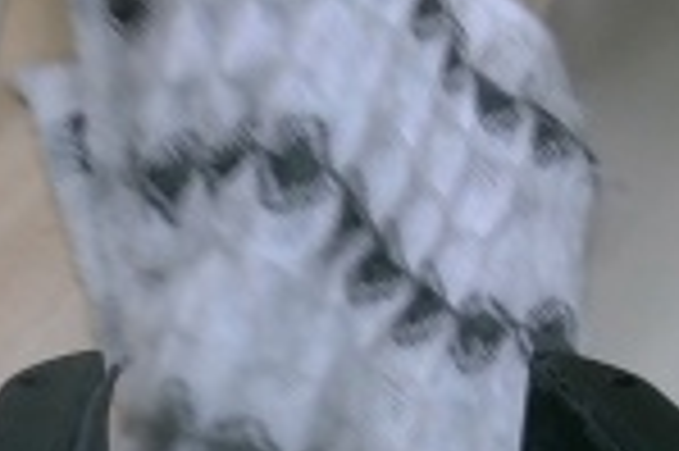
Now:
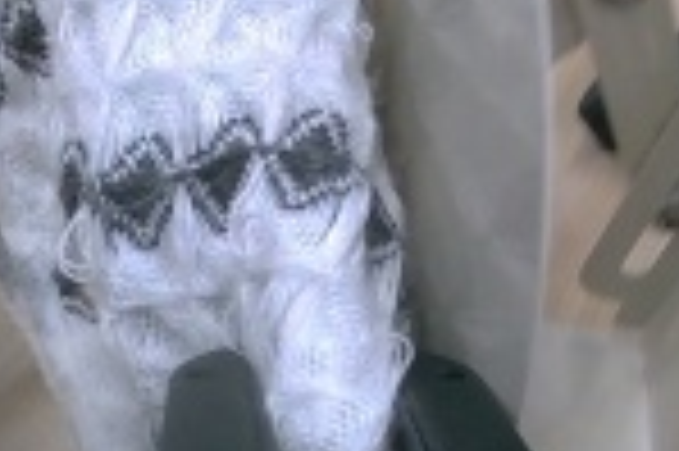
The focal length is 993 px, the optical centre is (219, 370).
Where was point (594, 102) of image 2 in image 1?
out of view
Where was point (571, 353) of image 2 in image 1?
out of view
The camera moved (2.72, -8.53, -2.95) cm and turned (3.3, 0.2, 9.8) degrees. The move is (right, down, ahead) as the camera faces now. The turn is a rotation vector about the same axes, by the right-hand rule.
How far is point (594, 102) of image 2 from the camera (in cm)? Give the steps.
In image 1: out of view, so can't triangulate
Estimated depth ≈ 26.5 cm
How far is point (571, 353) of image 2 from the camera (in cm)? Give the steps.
In image 1: out of view, so can't triangulate
Estimated depth ≈ 24.6 cm
